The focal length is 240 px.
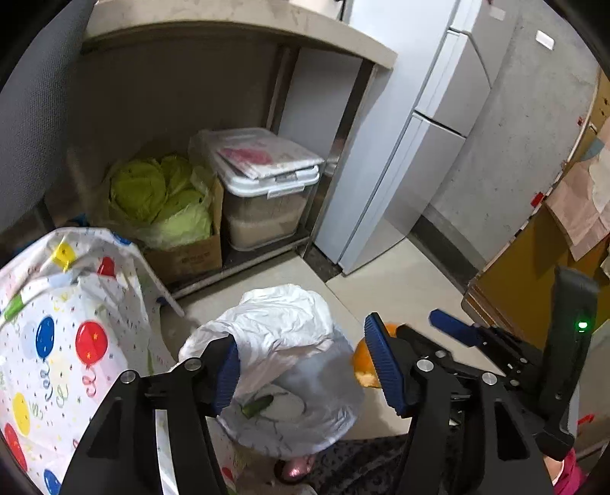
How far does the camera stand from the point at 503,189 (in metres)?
0.723

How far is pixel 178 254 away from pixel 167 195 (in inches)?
6.52

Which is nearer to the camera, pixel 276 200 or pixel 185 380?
pixel 185 380

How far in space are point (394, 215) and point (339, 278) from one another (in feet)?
0.983

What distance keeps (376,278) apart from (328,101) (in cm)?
66.2

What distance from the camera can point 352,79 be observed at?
48.1cm

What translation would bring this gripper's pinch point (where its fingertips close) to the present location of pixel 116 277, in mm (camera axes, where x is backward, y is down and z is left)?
(-116, -10, 264)

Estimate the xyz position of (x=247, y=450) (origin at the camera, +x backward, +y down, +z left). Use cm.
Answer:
(-24.9, 27.6, 8.7)

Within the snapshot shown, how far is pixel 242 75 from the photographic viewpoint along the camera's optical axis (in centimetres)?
57.2

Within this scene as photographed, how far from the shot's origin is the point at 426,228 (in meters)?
1.090

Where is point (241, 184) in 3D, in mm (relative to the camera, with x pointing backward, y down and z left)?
(-493, -168, 148)

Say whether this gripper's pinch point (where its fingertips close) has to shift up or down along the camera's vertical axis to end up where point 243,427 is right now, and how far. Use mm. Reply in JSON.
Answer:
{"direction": "down", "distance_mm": 223}

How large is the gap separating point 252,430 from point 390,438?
232mm

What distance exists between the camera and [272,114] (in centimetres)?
74.5

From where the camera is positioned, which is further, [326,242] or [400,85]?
[326,242]

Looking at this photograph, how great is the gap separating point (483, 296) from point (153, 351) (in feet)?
4.183

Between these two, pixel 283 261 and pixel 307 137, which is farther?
pixel 283 261

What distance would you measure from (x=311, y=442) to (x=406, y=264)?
886mm

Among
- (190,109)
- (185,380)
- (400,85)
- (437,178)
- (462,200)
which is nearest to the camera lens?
(185,380)

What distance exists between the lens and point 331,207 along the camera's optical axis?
776mm

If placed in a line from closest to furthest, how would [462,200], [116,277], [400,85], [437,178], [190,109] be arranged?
[116,277]
[400,85]
[190,109]
[437,178]
[462,200]

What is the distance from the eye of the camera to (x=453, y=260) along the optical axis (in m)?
1.029

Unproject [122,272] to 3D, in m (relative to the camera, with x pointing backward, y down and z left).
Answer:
(-0.262, 0.019, 0.266)

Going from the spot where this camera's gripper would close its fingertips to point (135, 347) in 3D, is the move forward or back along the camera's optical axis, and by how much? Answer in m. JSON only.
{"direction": "forward", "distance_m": 0.061}

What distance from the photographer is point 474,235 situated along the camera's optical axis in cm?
91.4

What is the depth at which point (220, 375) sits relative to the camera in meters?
0.072

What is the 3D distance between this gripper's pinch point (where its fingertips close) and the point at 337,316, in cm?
63.4
